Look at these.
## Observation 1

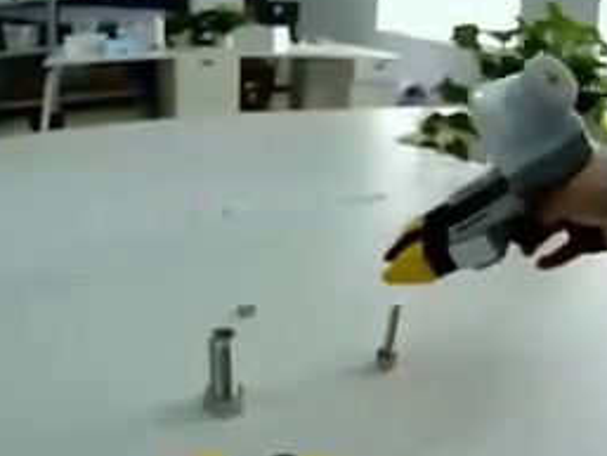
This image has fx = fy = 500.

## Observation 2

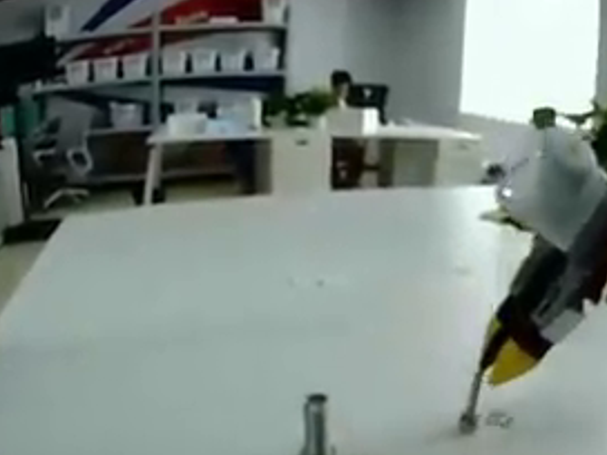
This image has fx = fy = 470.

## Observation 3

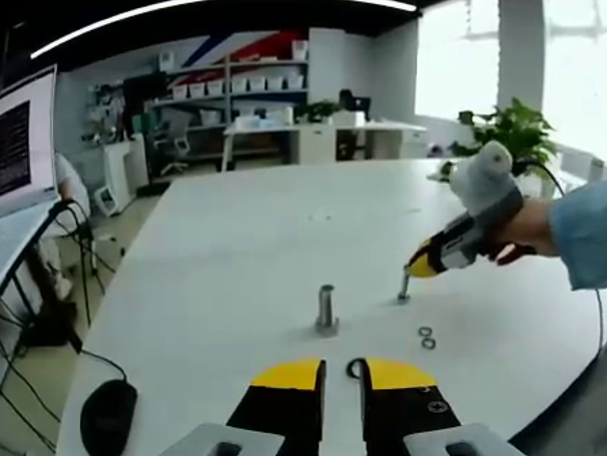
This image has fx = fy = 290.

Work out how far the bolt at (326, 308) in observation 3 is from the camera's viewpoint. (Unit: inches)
Relative to the camera, the bolt at (326, 308) in observation 3 sits at a depth of 13.6 in.

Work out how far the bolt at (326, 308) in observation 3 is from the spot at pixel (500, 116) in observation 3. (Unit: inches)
The distance separating the bolt at (326, 308) in observation 3 and the spot at pixel (500, 116) in observation 3 is roughly 38.2 in.

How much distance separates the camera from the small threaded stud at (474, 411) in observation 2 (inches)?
Seen from the camera, the small threaded stud at (474, 411) in observation 2 lies at a depth of 14.7 in.

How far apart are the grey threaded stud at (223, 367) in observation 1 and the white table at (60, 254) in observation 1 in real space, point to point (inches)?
The actual distance between the grey threaded stud at (223, 367) in observation 1 and the white table at (60, 254) in observation 1 is close to 12.7 in.

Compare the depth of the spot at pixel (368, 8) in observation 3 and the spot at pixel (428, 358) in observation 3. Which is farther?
Ranking the spot at pixel (368, 8) in observation 3 and the spot at pixel (428, 358) in observation 3 by depth, the farther comes out as the spot at pixel (368, 8) in observation 3.

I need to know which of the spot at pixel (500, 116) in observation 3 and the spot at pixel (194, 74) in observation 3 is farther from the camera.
Measured from the camera, the farther of the spot at pixel (500, 116) in observation 3 and the spot at pixel (194, 74) in observation 3 is the spot at pixel (194, 74) in observation 3.

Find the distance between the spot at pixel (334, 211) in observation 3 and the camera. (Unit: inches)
From the lens, the spot at pixel (334, 211) in observation 3 is about 28.9 in away.

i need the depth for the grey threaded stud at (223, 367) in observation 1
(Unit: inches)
The grey threaded stud at (223, 367) in observation 1 appears at a camera distance of 13.3 in.

